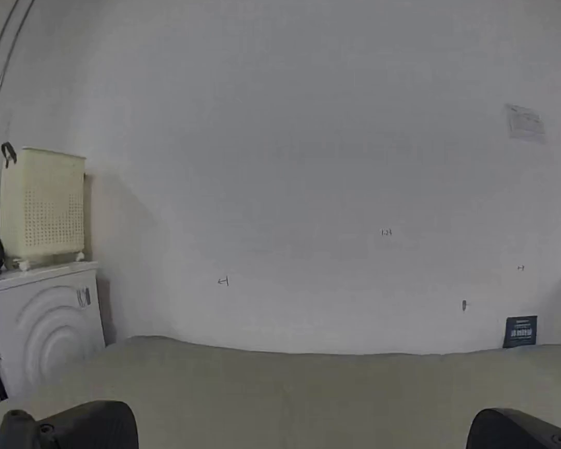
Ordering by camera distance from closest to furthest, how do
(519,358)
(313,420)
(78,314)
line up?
(313,420) → (519,358) → (78,314)

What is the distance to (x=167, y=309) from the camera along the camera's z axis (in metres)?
1.19

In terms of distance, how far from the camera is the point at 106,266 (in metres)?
1.26

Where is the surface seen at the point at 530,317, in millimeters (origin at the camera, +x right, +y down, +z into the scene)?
(1062, 356, 898)

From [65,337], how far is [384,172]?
1386mm

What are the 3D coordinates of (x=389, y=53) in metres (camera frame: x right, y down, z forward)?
(0.431, -0.733, 1.055)

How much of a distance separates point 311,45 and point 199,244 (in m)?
0.95

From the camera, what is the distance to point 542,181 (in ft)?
3.02

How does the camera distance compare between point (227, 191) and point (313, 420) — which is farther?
point (227, 191)

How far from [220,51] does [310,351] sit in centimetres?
133.3

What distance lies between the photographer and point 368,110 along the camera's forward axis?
3.492ft

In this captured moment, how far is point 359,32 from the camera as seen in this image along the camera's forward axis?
1077mm

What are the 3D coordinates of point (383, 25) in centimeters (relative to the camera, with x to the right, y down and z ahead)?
(41.8, -89.1, 106.1)

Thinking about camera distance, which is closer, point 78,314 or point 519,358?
point 519,358

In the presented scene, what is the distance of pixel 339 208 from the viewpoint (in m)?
1.07

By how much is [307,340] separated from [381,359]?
0.968 feet

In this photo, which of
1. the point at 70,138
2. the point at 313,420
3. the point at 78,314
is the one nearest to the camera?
the point at 313,420

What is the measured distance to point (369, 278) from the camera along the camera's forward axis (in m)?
1.04

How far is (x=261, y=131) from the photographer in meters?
1.13

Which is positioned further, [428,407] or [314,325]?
[314,325]

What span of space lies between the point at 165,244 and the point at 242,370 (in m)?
0.62

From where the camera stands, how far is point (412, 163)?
103.2cm

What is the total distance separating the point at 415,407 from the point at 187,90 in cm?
143.7
